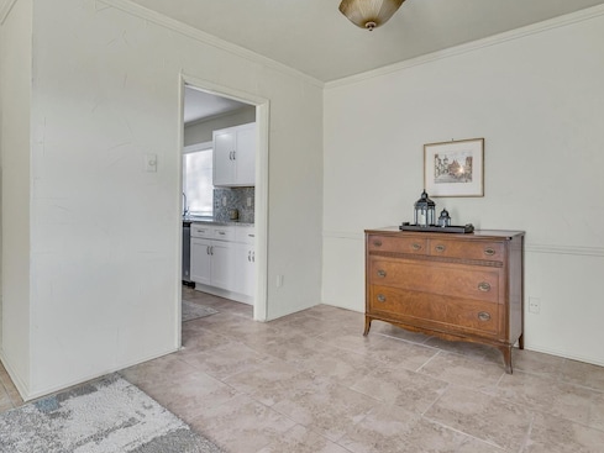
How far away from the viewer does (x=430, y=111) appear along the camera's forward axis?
133 inches

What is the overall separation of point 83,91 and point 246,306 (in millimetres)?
2679

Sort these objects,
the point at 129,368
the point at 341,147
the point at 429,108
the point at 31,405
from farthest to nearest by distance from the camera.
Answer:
the point at 341,147 → the point at 429,108 → the point at 129,368 → the point at 31,405

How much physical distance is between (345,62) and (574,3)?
1830 mm

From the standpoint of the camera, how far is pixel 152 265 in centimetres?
278

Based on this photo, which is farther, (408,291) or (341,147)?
(341,147)

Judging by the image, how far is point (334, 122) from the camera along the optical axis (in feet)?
13.6

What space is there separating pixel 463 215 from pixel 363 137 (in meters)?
1.32

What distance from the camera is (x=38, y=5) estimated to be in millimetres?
2205

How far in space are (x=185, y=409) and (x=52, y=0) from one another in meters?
2.52

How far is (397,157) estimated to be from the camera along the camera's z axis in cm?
364

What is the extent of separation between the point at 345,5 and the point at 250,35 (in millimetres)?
1101

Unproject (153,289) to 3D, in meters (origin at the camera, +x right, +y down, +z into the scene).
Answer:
(-1.08, 0.46, 2.80)

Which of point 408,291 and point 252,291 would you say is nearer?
point 408,291

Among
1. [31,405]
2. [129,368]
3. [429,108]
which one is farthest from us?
[429,108]

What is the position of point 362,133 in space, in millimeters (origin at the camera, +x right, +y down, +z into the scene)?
(643, -981, 3895)

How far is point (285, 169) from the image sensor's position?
151 inches

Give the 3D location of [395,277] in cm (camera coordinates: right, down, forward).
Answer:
(77, 41, 303)

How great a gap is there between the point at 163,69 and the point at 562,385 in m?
3.47

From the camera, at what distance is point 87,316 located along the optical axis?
2476mm

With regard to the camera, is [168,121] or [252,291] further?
[252,291]

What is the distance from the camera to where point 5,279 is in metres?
2.80

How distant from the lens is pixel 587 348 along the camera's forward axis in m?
2.67
